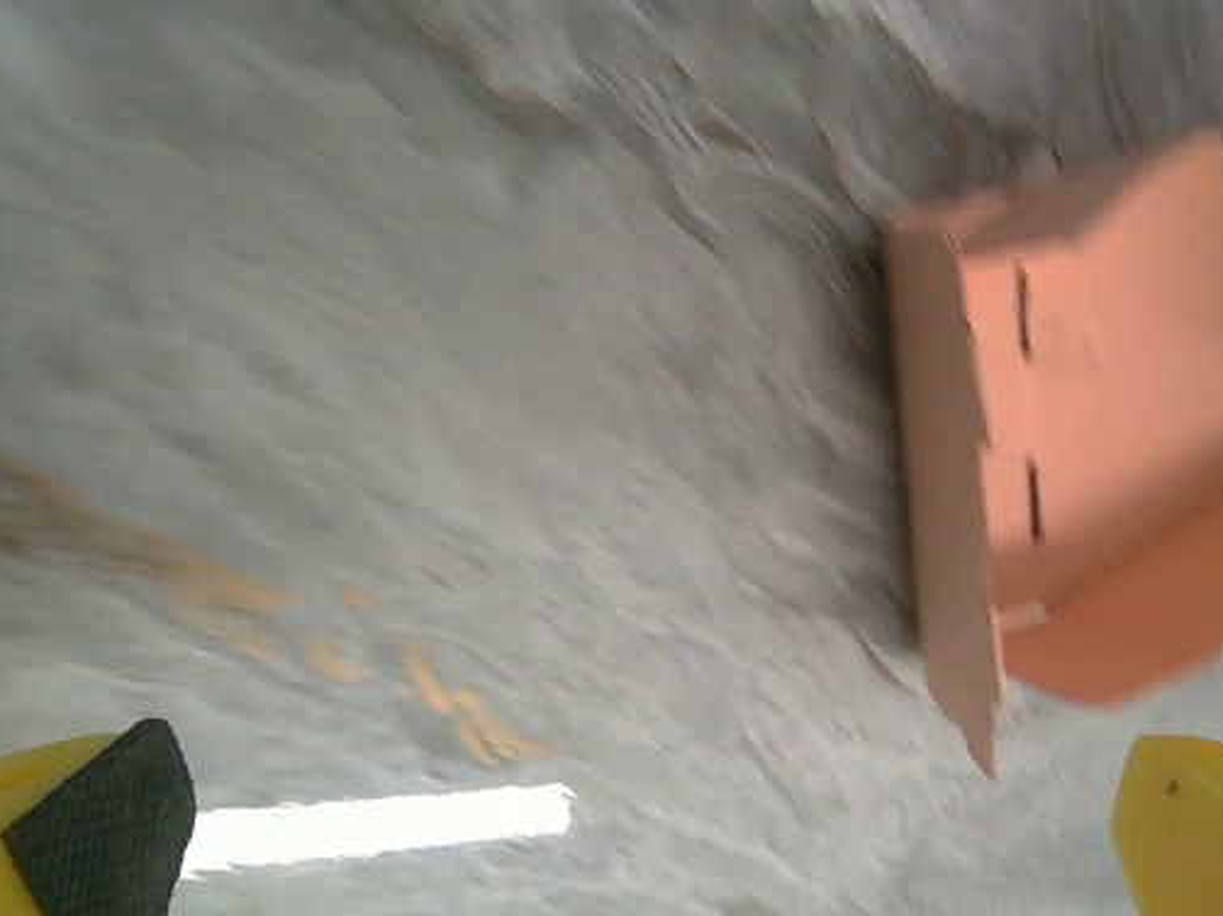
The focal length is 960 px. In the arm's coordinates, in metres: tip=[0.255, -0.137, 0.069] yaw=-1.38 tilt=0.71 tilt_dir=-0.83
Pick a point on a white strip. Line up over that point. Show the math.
White strip: pixel (371, 824)
Going straight down, the gripper lands at: (408, 637)
Error right in the image ≈ -0.006 m
Error up in the image ≈ -0.027 m
Image right, in the arm's axes = (cos(yaw), sin(yaw)) = (cos(-1.38), sin(-1.38)) = (0.190, -0.982)
Image up, in the arm's axes = (-sin(yaw), cos(yaw)) = (0.982, 0.190)
Move = error right × image right + error up × image up = -0.006 × (0.190, -0.982) + (-0.027) × (0.982, 0.190) = (-0.028, 0.001) m
New position = tip + move = (0.255, -0.137) + (-0.028, 0.001) = (0.227, -0.136) m
Distance to move = √((-0.028)² + 0.001²) = 0.028 m
Lined up already (within 0.02 m)? 0.028 ≥ 0.02, so no
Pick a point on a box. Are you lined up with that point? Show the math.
Box: pixel (1141, 454)
Going straight down, the gripper lands at: (408, 637)
Error right in the image ≈ 0.209 m
Error up in the image ≈ 0.012 m
Image right, in the arm's axes = (cos(yaw), sin(yaw)) = (cos(-1.38), sin(-1.38)) = (0.190, -0.982)
Image up, in the arm's axes = (-sin(yaw), cos(yaw)) = (0.982, 0.190)
Move = error right × image right + error up × image up = 0.209 × (0.190, -0.982) + 0.012 × (0.982, 0.190) = (0.051, -0.203) m
New position = tip + move = (0.255, -0.137) + (0.051, -0.203) = (0.306, -0.340) m
Distance to move = √(0.051² + (-0.203)²) = 0.209 m
Lined up (within 0.02 m)? 0.209 ≥ 0.02, so no
